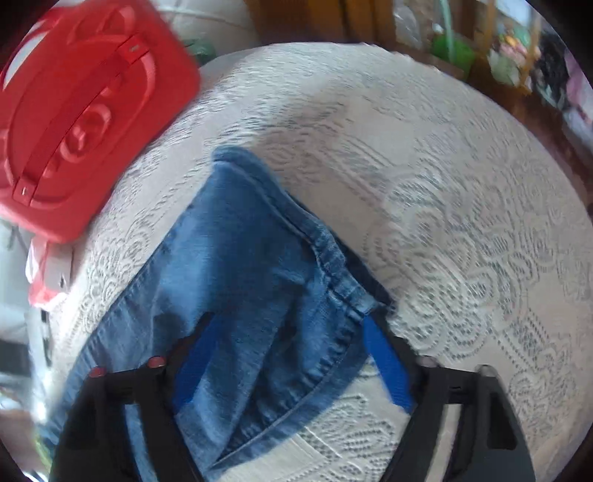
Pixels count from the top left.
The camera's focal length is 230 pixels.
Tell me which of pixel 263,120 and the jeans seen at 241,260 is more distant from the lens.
Pixel 263,120.

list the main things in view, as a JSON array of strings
["folded denim garment", "white patterned tablecloth", "round-edged table", "red plastic case", "black gripper fingers with blue pads"]

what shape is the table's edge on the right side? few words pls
curved, like a round table

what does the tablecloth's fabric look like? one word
lacy

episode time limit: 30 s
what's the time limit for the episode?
The episode time limit is 30 s.

